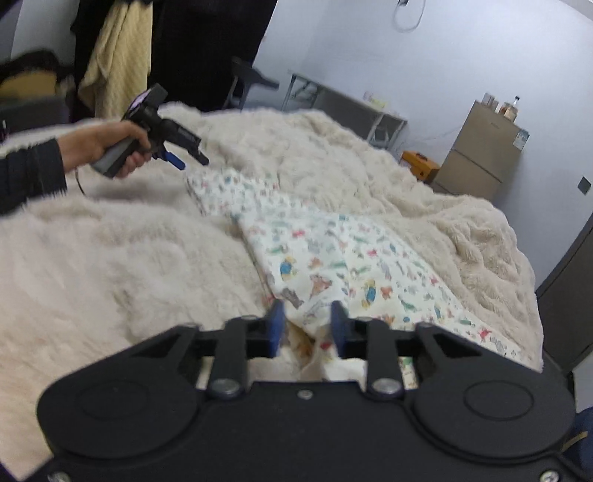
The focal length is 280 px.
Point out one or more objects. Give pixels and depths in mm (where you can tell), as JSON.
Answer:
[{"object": "fluffy blanket", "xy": [130, 260]}, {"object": "printed cloth", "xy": [334, 252], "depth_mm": 289}]

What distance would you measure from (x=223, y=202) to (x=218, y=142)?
31.3 cm

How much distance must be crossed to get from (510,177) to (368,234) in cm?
184.2

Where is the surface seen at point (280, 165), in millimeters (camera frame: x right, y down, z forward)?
(-77, -227, 786)

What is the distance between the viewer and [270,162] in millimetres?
800

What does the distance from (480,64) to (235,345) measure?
7.736 ft

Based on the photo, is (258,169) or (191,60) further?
(191,60)

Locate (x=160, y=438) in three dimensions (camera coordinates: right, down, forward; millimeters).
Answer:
(-30, 40, 40)

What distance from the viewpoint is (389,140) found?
6.738 feet

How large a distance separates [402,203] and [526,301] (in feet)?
1.570

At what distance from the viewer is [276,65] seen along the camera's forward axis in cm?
227.6

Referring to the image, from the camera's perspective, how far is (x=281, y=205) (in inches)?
23.36

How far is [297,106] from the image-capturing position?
93.63 inches

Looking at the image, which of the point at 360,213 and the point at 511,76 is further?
the point at 511,76

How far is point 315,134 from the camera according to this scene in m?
1.260

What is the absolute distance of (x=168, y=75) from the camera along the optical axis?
58.60 inches

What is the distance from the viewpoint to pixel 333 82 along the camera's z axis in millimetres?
2331

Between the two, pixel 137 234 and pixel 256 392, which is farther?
pixel 137 234
